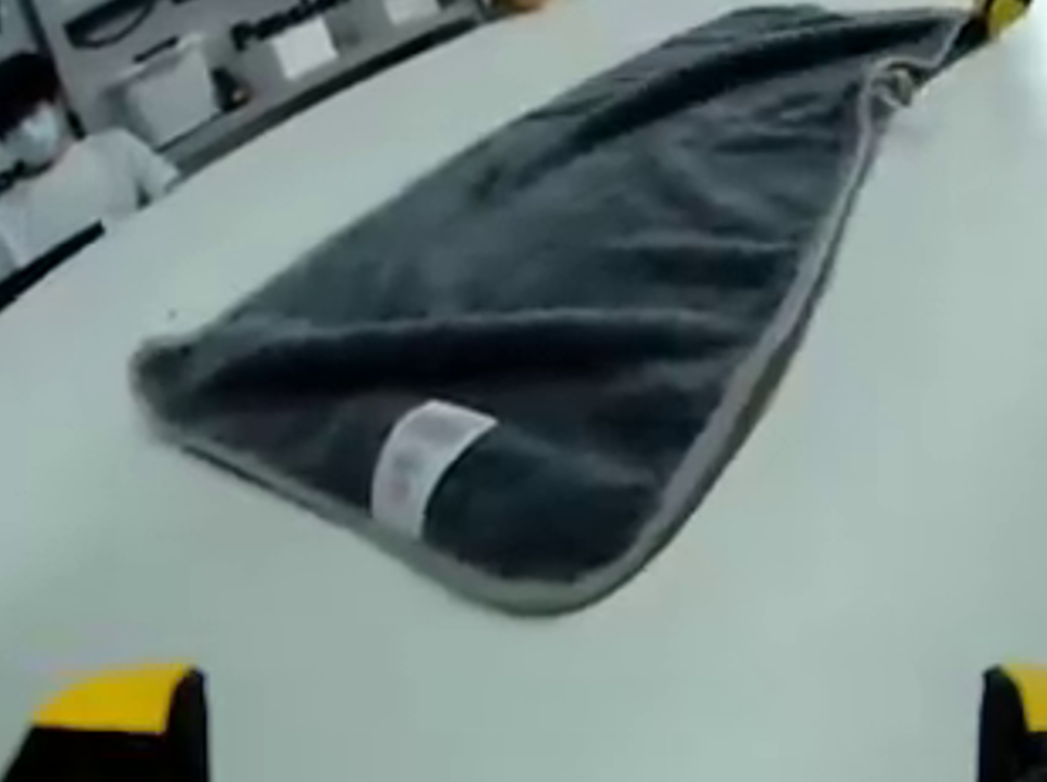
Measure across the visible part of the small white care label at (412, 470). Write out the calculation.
True span ≈ 4.8 cm
Edge pixels: (379, 522), (454, 408)
Span in pixels = √((454 - 379)² + (522 - 408)²) = 136 px
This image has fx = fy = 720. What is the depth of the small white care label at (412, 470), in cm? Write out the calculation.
Distance = focal length · true span / span in pixels = 720 · 4.8 / 136 = 25.4 cm
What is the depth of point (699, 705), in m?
0.157
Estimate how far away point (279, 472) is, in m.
0.266
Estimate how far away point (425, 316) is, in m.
0.317
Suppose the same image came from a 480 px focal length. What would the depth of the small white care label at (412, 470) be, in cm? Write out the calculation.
Distance = focal length · true span / span in pixels = 480 · 4.8 / 136 = 16.9 cm
